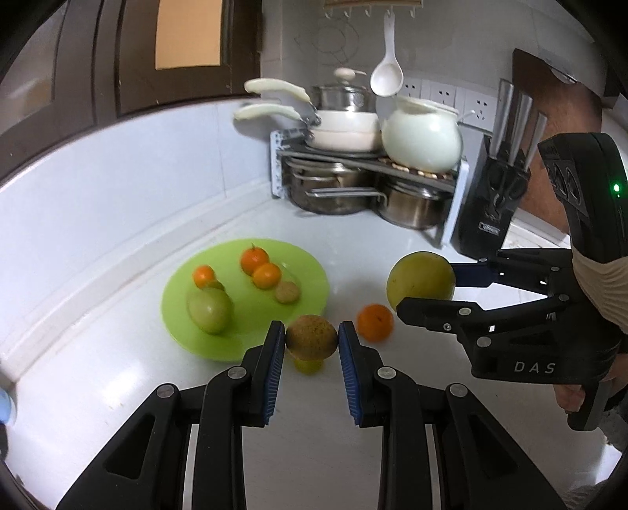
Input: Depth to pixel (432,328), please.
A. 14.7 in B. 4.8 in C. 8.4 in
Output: B
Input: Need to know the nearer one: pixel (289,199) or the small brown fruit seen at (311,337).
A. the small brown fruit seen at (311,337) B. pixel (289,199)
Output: A
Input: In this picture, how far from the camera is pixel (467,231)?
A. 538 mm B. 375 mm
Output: B
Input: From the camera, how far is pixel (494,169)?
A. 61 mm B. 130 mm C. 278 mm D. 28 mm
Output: C
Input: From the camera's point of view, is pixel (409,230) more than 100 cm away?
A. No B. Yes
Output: A
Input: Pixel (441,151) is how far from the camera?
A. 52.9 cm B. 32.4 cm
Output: B
